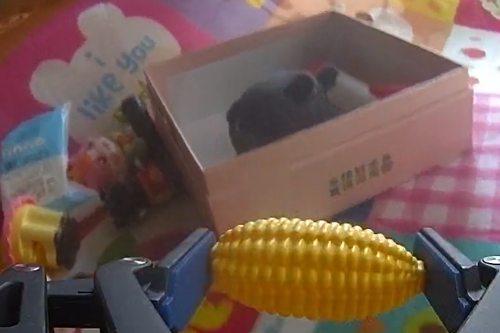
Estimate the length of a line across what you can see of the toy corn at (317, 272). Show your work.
True size: about 2.8 cm
Opposite edges: (314, 320), (321, 220)
Size in pixels = sqrt((321 - 314)^2 + (320 - 220)^2) = 100 px
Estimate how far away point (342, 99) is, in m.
0.40
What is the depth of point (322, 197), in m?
0.30
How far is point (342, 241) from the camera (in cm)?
12.9
